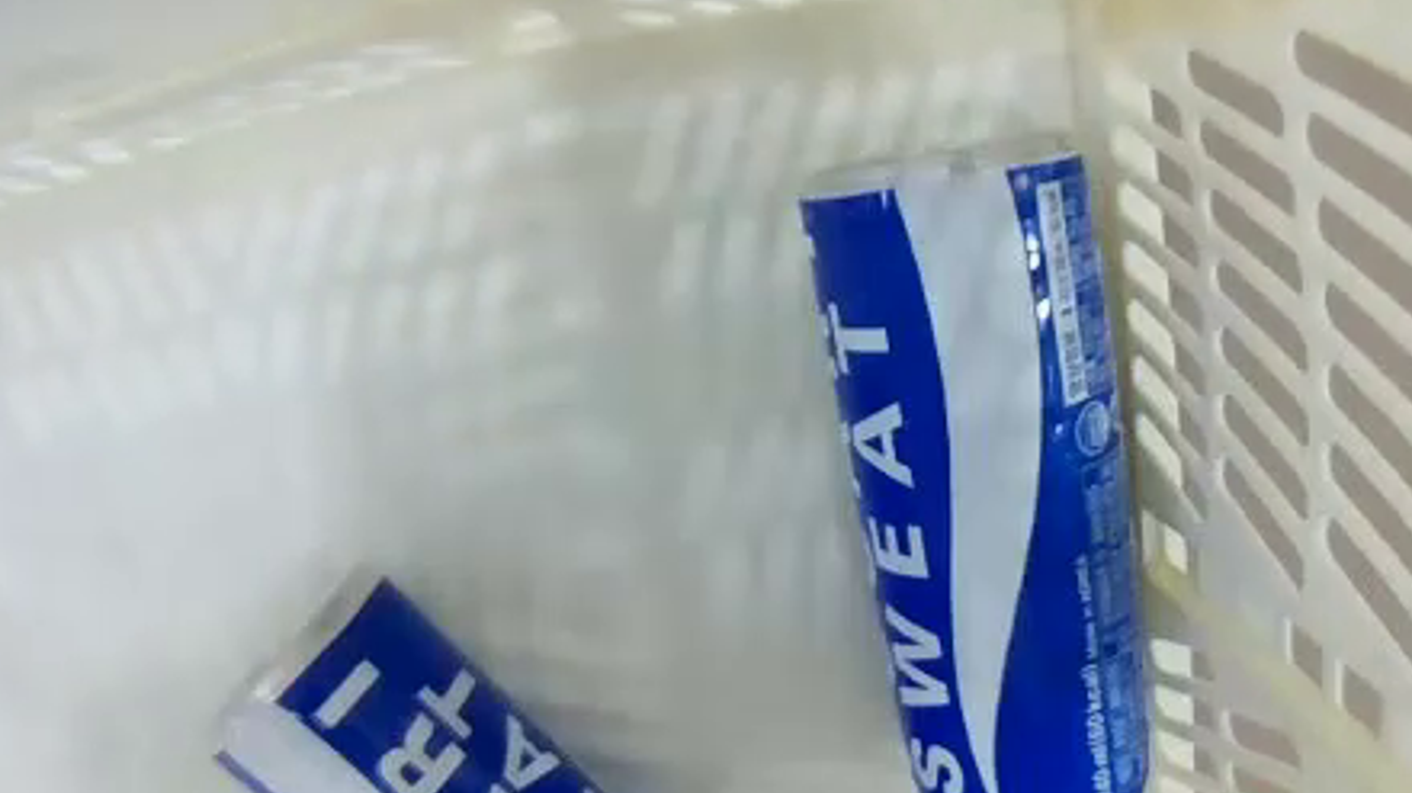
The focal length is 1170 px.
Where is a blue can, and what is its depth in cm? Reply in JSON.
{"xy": [957, 287], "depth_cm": 18.9}
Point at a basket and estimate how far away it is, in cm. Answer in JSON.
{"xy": [316, 142], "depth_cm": 21.2}
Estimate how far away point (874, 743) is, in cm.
26.5
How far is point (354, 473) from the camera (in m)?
0.234
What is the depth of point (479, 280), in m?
0.225
